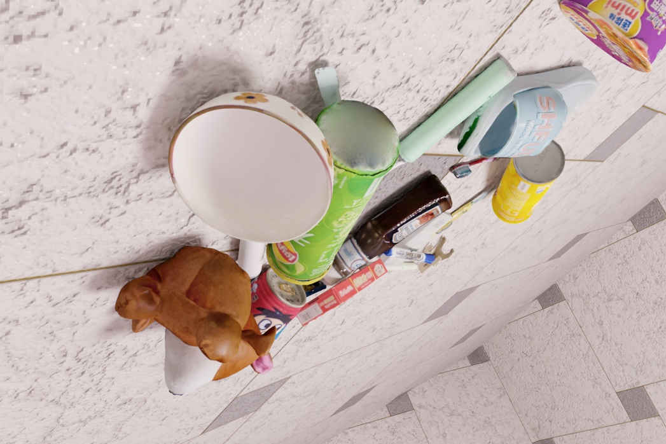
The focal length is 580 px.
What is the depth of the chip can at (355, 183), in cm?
53.3
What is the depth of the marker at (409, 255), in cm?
87.6
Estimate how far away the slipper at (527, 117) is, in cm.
70.4
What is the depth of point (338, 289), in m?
0.800
